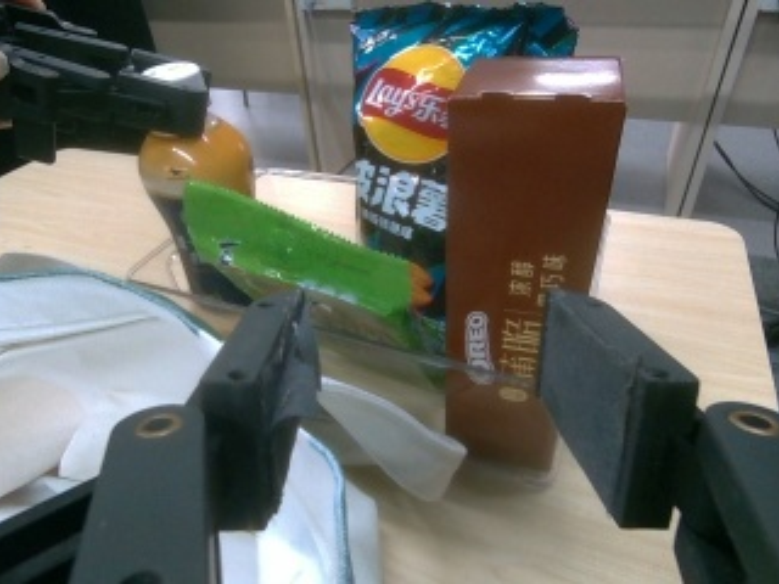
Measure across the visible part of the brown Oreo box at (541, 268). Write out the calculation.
Actual size ≈ 5.2 cm
Edges: (446, 267), (595, 269)
Size in pixels = √((595 - 446)² + (269 - 267)²) = 149 px
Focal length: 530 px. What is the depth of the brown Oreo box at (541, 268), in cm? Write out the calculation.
Distance = focal length · actual size / size in pixels = 530 · 5.2 / 149 = 18.5 cm
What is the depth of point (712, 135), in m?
1.361
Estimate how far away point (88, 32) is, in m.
0.275
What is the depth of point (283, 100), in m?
2.672
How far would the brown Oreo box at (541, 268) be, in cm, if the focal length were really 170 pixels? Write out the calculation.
Distance = focal length · actual size / size in pixels = 170 · 5.2 / 149 = 5.9 cm
